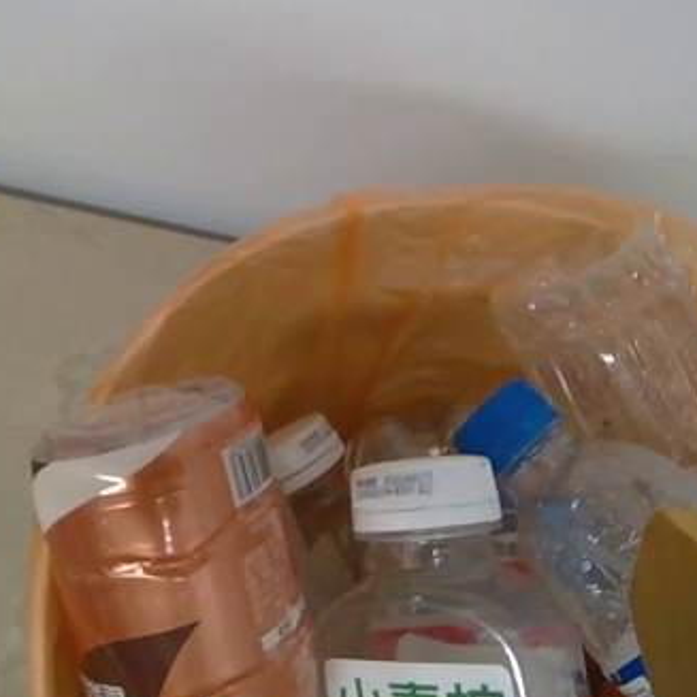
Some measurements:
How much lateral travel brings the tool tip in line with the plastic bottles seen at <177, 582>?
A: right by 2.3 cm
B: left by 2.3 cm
B
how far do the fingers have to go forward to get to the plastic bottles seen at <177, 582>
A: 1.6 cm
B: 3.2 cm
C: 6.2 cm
C
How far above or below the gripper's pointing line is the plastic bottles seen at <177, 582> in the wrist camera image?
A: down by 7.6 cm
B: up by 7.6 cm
A
